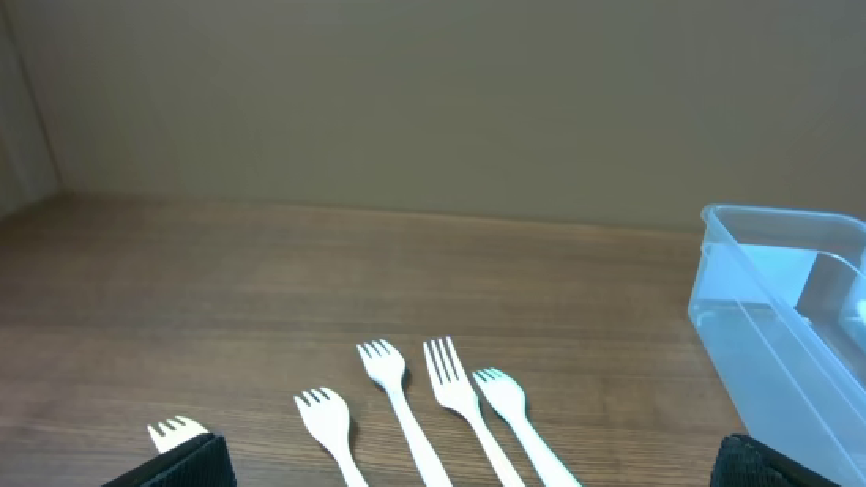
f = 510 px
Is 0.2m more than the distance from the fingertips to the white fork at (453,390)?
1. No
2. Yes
1.
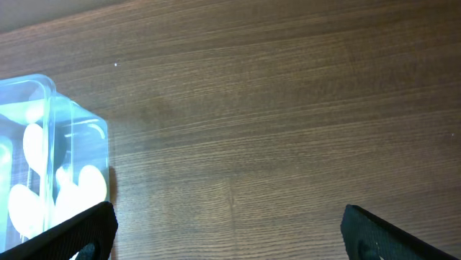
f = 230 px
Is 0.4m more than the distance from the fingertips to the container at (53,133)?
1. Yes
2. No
1.
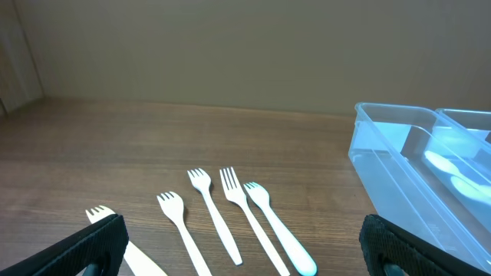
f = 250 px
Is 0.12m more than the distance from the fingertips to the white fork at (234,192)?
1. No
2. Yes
1.
